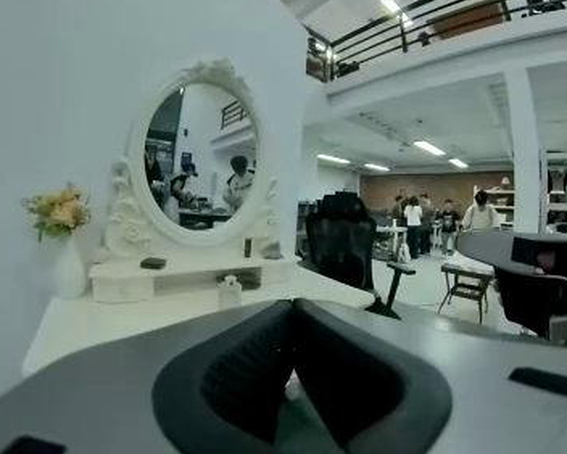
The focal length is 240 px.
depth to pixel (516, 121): 156 cm
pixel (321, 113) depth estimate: 369 cm
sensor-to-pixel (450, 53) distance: 181 cm
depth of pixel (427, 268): 472 cm
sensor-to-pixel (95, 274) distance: 62 cm
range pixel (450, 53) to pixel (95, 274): 322 cm
